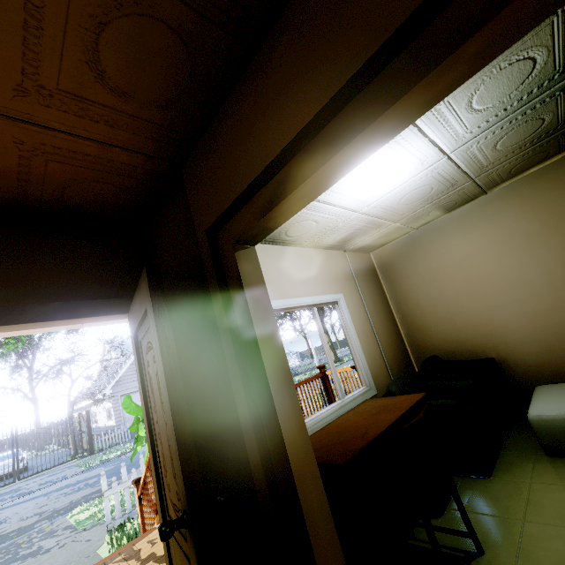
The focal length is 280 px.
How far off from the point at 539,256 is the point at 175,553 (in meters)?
4.73

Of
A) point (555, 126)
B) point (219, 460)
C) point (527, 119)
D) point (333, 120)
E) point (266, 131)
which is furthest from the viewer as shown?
point (555, 126)

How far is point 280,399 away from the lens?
130cm

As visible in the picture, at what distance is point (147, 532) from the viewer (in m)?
3.45

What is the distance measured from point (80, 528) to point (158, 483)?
770 cm

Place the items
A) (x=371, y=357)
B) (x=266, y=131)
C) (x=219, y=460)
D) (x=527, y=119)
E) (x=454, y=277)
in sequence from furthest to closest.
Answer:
(x=454, y=277) > (x=371, y=357) > (x=527, y=119) > (x=219, y=460) > (x=266, y=131)

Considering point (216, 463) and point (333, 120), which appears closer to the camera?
point (333, 120)

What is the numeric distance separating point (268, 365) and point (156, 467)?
3.67 feet

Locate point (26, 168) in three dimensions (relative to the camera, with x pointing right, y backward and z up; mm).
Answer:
(-1351, -1488, 602)

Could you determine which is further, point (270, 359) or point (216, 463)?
point (216, 463)

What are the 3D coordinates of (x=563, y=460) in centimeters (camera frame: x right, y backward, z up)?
(241, -242, -152)

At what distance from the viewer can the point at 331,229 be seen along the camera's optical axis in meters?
3.52

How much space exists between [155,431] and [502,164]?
4189mm

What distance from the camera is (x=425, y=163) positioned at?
2.65 m

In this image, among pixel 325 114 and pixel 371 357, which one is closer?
pixel 325 114

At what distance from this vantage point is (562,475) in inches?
88.4

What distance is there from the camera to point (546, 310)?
3.57m

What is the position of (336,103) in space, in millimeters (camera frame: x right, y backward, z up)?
(193, -1003, 635)

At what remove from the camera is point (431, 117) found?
6.70ft

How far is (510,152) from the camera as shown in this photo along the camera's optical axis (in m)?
2.92

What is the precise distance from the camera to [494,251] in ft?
12.9

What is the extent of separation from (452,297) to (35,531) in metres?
11.6

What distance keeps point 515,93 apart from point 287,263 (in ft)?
8.10
